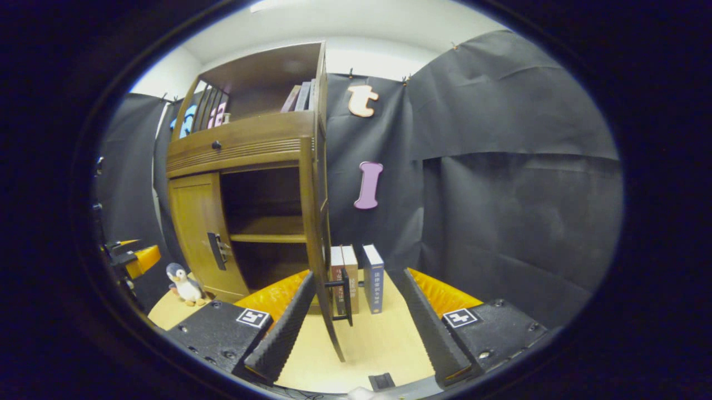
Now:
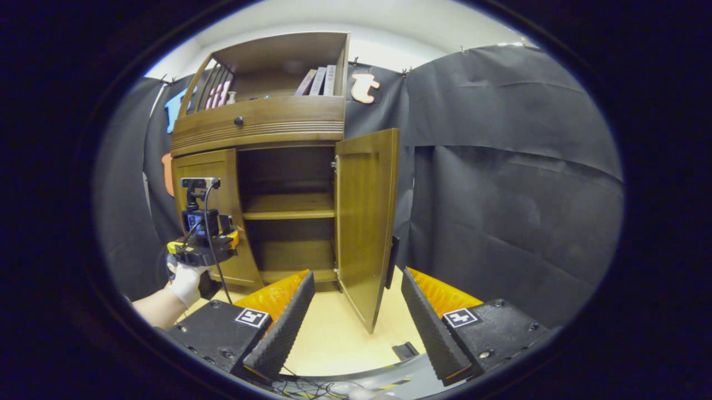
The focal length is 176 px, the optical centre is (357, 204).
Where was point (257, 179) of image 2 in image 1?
[255, 200]
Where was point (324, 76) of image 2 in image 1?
[308, 91]
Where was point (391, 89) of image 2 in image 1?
[392, 99]
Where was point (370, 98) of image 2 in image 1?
[369, 110]
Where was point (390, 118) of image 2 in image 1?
[393, 131]
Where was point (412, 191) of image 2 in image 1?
[423, 209]
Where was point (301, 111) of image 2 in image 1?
[273, 130]
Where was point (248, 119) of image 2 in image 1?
[225, 142]
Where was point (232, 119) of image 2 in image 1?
[211, 143]
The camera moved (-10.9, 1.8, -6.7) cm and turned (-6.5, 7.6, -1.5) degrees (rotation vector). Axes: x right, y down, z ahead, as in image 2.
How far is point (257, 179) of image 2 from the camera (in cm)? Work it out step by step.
In image 1: (255, 200)
Lens distortion: too large to triangulate
Depth by eye ≈ 75.5 cm
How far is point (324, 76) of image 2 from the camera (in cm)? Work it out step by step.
In image 1: (308, 91)
Lens distortion: too large to triangulate
Depth by eye ≈ 54.9 cm
